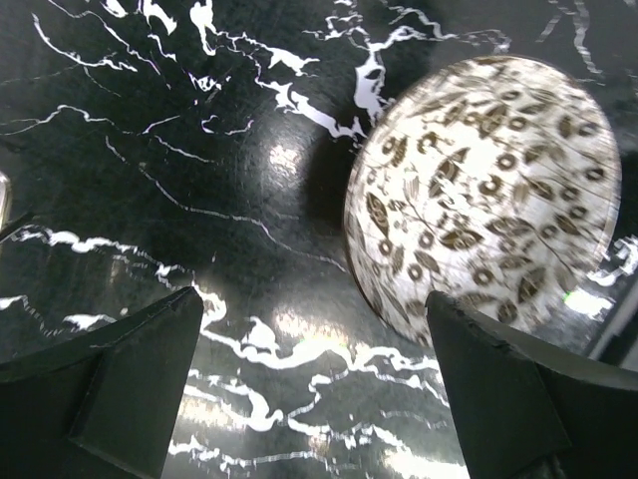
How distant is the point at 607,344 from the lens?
25.9cm

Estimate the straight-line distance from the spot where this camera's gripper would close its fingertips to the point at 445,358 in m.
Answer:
0.05

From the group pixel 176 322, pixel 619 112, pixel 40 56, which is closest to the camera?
pixel 176 322

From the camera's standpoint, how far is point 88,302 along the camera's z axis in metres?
0.18

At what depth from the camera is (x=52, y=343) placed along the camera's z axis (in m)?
0.18

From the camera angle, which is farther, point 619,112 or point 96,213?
point 619,112

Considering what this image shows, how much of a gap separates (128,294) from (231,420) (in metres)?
0.09

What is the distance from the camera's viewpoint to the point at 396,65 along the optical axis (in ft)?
0.60

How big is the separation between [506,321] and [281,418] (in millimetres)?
134

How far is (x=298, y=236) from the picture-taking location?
0.20 metres

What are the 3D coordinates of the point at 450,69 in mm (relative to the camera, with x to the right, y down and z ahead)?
(45, -60, 134)

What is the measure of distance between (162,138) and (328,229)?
8.8cm

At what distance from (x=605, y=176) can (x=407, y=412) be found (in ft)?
0.55

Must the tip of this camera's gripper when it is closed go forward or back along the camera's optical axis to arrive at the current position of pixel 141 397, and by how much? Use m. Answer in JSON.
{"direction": "back", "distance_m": 0.059}

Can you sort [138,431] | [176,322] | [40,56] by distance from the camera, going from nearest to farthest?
[138,431], [176,322], [40,56]

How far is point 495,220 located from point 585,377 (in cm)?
14.3

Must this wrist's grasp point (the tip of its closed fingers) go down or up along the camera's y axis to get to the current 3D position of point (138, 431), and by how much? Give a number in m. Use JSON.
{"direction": "down", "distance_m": 0.024}

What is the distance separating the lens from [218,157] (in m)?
0.18

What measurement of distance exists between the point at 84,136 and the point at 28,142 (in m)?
0.02

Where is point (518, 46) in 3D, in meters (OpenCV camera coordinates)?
(0.100, -0.099, 0.193)

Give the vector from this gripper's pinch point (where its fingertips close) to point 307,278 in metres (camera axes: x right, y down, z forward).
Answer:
(-0.005, -0.001, 0.054)

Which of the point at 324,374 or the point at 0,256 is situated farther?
the point at 324,374

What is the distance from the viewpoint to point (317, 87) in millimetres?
179

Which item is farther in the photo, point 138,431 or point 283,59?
point 283,59

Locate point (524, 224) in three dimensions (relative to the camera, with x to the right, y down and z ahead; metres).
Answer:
(0.100, -0.009, 0.189)

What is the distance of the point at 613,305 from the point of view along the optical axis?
0.25 metres

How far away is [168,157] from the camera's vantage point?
17.5cm
